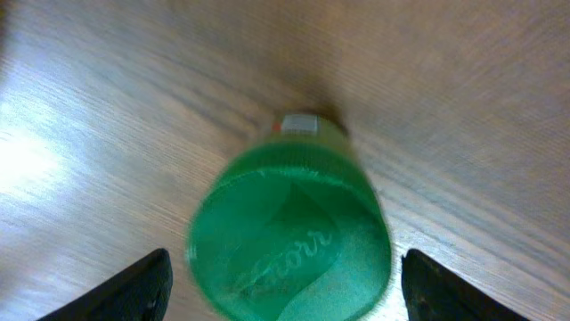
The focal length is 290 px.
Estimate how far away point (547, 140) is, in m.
0.148
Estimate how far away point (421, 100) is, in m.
0.148
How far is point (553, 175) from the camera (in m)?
0.154
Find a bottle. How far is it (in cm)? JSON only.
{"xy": [289, 253], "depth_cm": 8.4}
